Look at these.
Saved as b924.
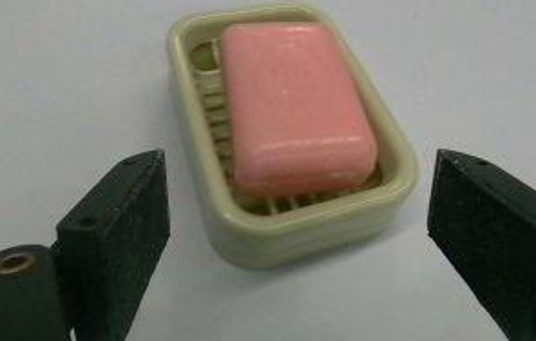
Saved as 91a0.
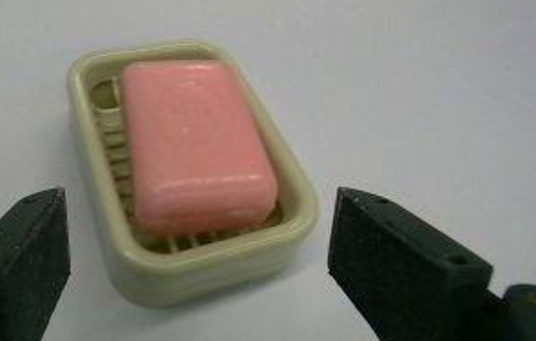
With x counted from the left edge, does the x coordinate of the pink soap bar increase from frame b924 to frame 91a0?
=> No.
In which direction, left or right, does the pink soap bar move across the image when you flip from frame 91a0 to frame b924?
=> Right.
